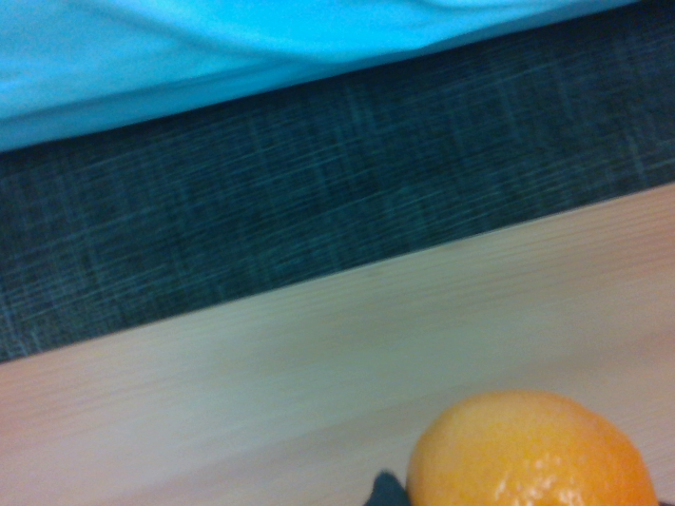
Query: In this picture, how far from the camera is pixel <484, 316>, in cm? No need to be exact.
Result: 30
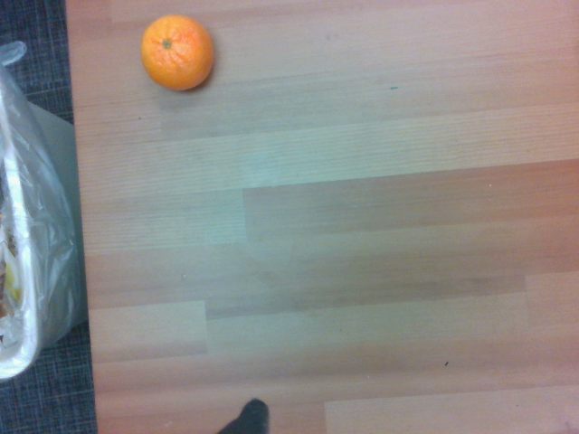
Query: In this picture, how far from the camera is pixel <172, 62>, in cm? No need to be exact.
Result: 41
